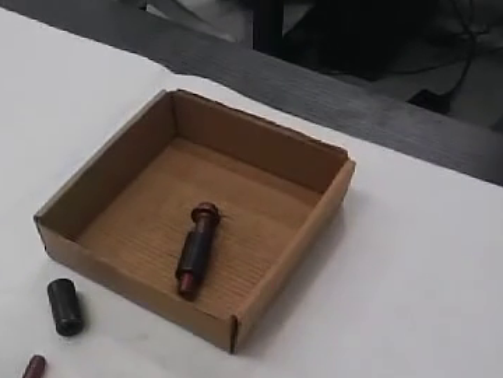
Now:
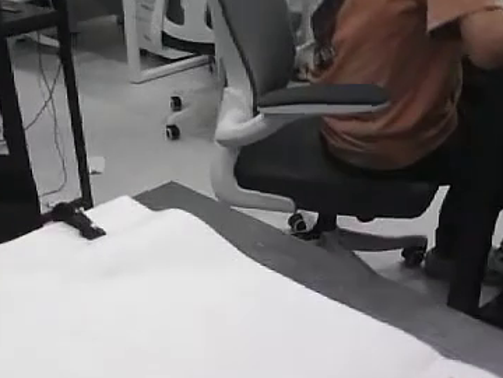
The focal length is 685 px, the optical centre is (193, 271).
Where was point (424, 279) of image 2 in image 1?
[240, 10]
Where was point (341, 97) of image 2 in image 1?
out of view
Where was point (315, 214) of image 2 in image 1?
out of view
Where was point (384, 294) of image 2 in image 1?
[127, 22]
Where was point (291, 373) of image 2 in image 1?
[36, 110]
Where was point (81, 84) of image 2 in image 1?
out of view
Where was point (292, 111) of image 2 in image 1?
out of view
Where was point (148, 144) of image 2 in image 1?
out of view
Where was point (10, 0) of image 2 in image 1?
out of view
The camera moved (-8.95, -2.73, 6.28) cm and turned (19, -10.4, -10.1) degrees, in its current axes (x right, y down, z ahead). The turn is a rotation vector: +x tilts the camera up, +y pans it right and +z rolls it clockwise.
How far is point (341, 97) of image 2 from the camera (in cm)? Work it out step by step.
In image 1: out of view, so can't triangulate
Estimated depth ≈ 127.9 cm
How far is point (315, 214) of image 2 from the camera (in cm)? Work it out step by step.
In image 1: out of view, so can't triangulate
Estimated depth ≈ 186.3 cm
